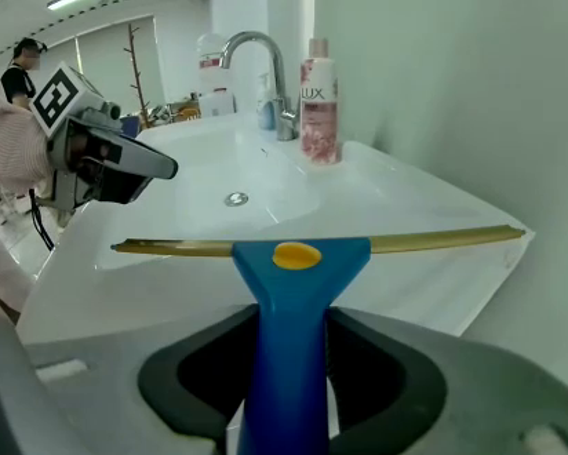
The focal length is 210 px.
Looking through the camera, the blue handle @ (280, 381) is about 0.074 m away.
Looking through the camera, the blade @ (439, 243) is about 0.130 m away.
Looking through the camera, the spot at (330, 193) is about 0.317 m away.
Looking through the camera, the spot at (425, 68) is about 0.271 m away.
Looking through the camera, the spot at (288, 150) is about 0.445 m away.
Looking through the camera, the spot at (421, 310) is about 0.152 m away.
